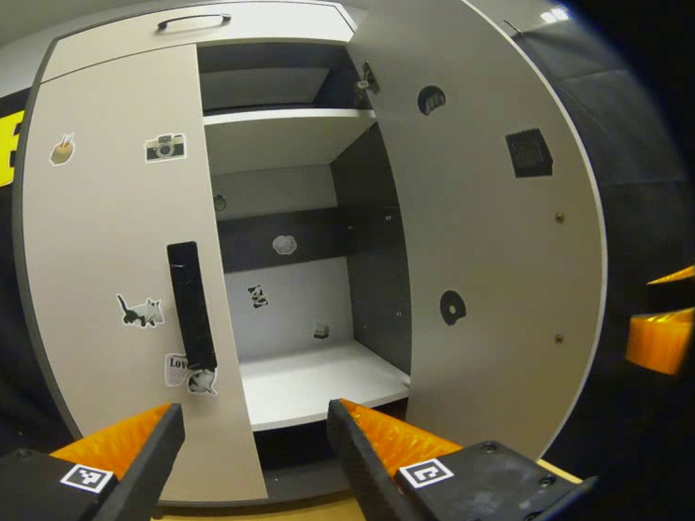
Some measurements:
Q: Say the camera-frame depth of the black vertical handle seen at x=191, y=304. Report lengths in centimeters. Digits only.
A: 25.8
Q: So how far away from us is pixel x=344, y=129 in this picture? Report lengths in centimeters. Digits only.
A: 45.2
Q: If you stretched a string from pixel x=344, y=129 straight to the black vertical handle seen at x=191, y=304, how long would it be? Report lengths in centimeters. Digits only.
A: 38.4
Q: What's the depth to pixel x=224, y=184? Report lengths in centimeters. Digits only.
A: 61.6
